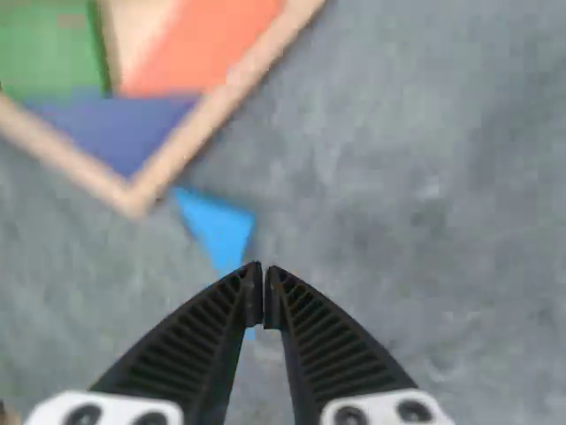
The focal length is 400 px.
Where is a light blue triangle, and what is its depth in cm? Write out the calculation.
Location: (223, 226)
Endpoints: (195, 235), (236, 208)
Span in the image = √((236 - 195)² + (235 - 208)²) = 49 px
Physical span ≈ 2.0 cm
Distance from the camera = focal length × physical span / span in the image = 400 × 2.0 / 49 = 16.3 cm
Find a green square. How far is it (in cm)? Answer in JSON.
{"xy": [51, 44], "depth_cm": 14.1}
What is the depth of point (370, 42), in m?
0.154
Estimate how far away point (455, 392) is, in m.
0.215
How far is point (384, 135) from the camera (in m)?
0.165
